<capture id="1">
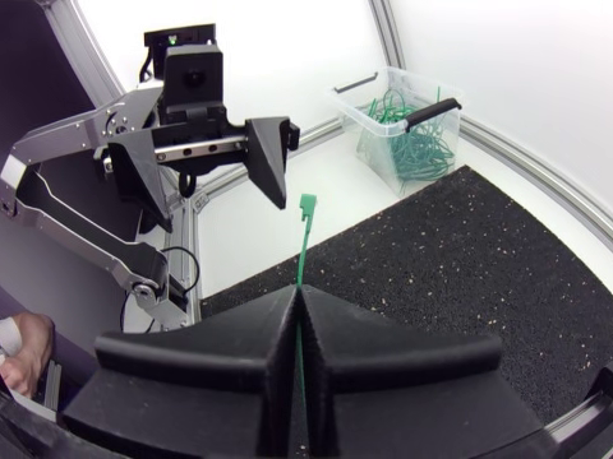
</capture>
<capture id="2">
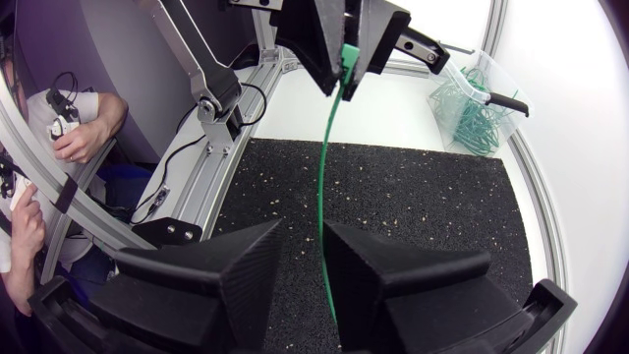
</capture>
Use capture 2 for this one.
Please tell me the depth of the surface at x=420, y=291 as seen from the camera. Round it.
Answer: Its depth is about 0.04 metres.
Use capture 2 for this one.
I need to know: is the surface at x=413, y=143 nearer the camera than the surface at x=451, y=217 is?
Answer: No.
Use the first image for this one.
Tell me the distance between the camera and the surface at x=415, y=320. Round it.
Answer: The depth is 0.36 metres.
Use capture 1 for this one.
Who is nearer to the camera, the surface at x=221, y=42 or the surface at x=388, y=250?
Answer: The surface at x=388, y=250 is in front.
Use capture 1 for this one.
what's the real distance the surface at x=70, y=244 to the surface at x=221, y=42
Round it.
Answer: Approximately 0.56 metres.
